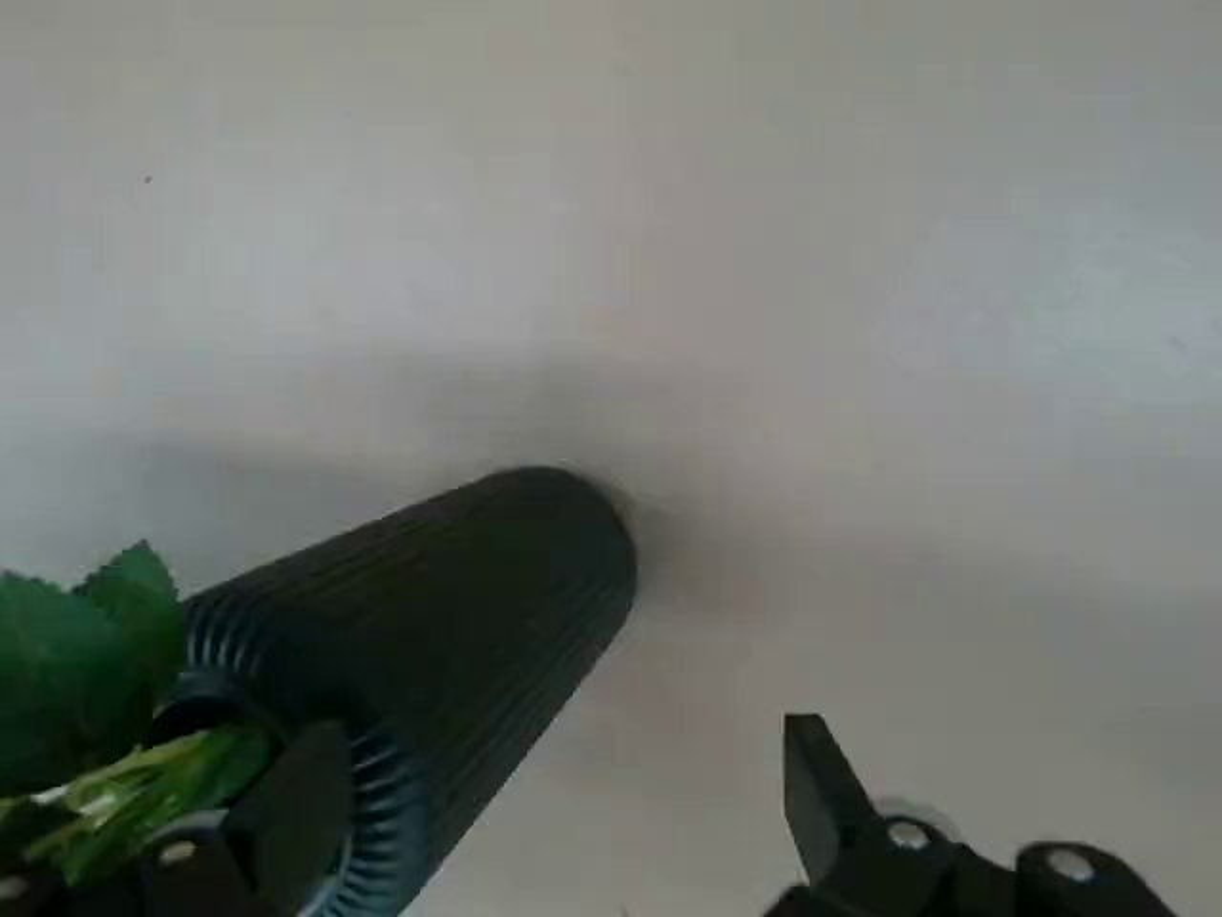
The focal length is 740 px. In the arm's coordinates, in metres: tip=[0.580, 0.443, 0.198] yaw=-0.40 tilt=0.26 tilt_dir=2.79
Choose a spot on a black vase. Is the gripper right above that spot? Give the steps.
Black vase: at (430, 660)
Spot straight below the gripper: (700, 531)
Offset right in the picture ~ -0.045 m
Offset up in the picture ~ -0.001 m
Picture right, in the arm's axes = (cos(yaw), sin(yaw)) = (cos(-0.40), sin(-0.40)) = (0.921, -0.389)
Picture up, in the arm's axes = (-sin(yaw), cos(yaw)) = (0.389, 0.921)
Move = offset right * picture right + offset up * picture up = -0.045 * (0.921, -0.389) + (-0.001) * (0.389, 0.921) = (-0.042, 0.017) m
Target = tip + move = (0.580, 0.443) + (-0.042, 0.017) = (0.538, 0.460) m
Length of the move = sqrt((-0.042)**2 + 0.017**2) = 0.045 m
Lined up (within 0.02 m)? 0.045 >= 0.02, so no
